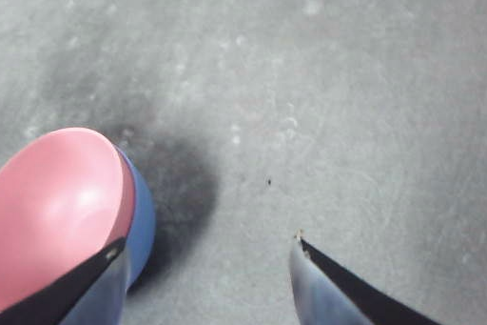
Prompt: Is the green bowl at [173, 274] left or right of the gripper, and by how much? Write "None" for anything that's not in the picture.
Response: None

Prompt: Would the hand remain short of the red bowl at [46, 215] following a 100mm forward move along its axis? (yes/no)
Write "None" for anything that's not in the picture.
Response: Yes

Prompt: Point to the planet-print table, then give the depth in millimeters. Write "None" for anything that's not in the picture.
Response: None

